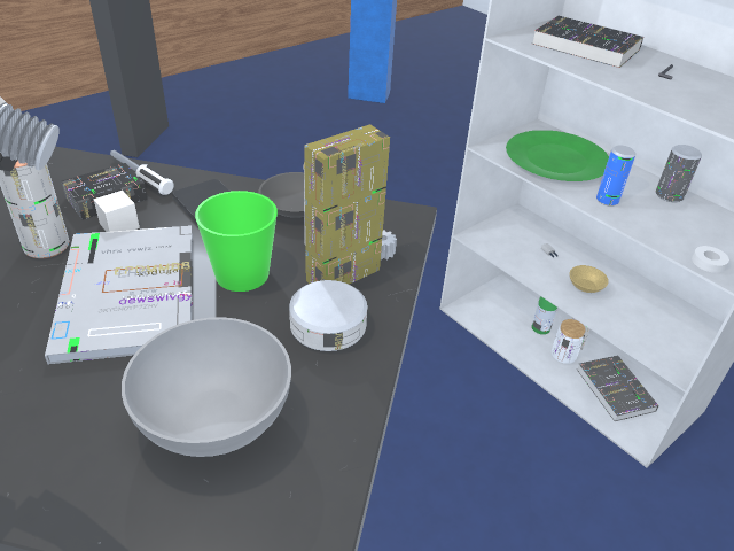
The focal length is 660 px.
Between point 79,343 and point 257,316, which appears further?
point 257,316

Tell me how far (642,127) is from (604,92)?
0.441 ft

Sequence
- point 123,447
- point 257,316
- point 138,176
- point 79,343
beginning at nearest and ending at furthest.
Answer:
point 123,447, point 79,343, point 257,316, point 138,176

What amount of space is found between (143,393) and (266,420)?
133 millimetres

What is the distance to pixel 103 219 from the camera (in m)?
0.837

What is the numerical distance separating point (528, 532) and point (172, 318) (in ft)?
3.701

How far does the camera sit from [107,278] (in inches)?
29.91

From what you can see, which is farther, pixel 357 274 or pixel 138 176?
pixel 138 176

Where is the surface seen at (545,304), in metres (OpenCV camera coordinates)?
(0.529, 0.087, 1.944)

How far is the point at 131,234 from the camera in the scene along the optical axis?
82.6 centimetres

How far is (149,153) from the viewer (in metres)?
2.748

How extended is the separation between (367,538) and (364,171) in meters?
1.048

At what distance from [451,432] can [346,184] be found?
1.166 meters

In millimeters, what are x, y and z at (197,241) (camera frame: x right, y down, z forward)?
(-218, -44, 844)

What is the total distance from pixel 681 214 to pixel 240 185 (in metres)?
1.075

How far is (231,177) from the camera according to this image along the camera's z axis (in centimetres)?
96.9

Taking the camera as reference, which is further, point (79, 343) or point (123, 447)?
point (79, 343)

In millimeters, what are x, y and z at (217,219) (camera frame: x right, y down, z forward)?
(-177, -66, 777)

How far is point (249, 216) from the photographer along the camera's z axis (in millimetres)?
789

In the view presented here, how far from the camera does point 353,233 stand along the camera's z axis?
74.8cm

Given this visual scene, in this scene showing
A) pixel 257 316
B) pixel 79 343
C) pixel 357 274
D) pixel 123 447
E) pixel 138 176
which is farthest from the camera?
pixel 138 176

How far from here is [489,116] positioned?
170.8 cm

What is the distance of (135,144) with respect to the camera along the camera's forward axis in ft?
8.780
